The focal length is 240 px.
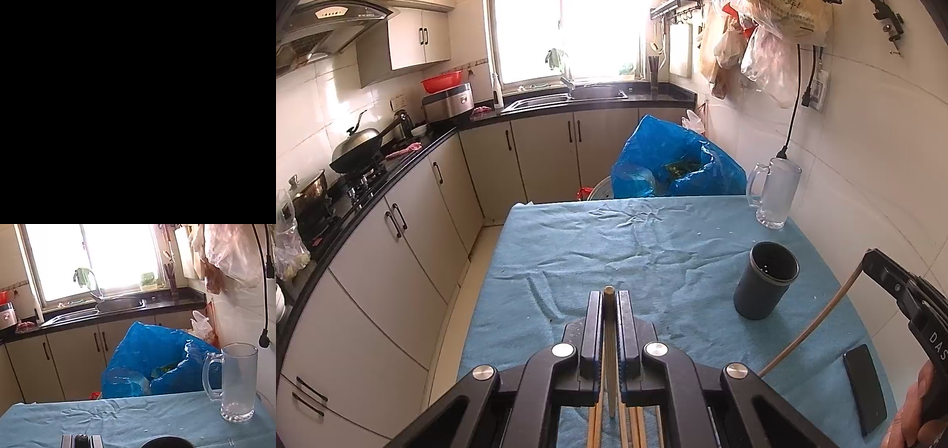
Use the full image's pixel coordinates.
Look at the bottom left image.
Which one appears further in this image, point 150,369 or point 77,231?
point 77,231

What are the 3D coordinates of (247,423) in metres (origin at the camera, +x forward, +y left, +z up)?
(0.460, -0.248, -0.172)

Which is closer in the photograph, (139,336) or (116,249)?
(139,336)

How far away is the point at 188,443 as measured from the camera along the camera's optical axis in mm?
294

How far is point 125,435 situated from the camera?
0.477 meters

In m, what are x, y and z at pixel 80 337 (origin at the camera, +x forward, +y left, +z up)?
(1.572, 0.381, -0.009)

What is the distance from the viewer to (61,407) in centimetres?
61.3

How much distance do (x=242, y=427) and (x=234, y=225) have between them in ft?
1.791

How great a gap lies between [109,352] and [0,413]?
872mm

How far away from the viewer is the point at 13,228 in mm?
1879

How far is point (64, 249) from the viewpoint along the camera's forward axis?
2057 mm

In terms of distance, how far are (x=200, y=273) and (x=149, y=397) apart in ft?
2.152

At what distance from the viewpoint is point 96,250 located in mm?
2052

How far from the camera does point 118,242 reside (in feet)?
6.636

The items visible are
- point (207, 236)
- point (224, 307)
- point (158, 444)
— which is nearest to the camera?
point (158, 444)

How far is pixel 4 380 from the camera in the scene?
1514 millimetres

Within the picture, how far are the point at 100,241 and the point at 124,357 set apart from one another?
4.987 feet
